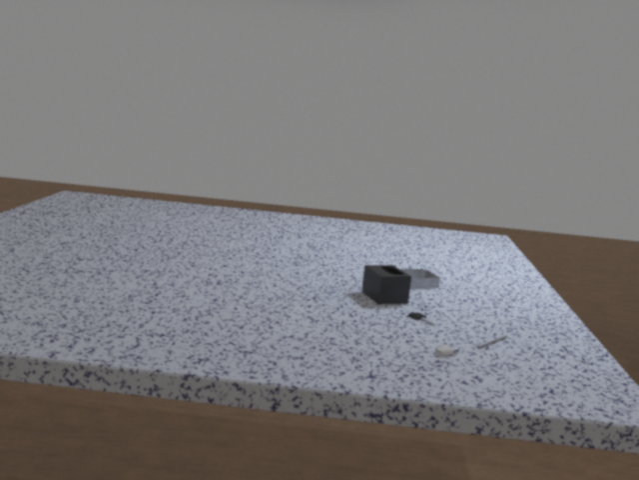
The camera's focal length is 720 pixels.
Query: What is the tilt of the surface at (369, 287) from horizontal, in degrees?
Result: 90
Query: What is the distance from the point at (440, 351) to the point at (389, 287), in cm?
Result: 19.1
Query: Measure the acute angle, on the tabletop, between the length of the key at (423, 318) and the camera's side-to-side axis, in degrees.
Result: 56
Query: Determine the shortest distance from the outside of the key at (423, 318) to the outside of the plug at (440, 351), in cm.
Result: 8.3
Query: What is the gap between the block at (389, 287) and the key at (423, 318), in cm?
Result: 4.5
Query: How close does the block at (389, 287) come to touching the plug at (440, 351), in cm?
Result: 17.1
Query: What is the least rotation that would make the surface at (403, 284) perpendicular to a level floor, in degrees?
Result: 0
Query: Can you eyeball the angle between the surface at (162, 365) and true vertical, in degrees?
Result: 90
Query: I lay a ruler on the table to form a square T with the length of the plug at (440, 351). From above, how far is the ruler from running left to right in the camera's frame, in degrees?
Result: 51
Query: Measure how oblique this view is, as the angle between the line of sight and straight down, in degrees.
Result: 77
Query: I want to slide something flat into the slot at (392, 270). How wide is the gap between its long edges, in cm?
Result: 2.3
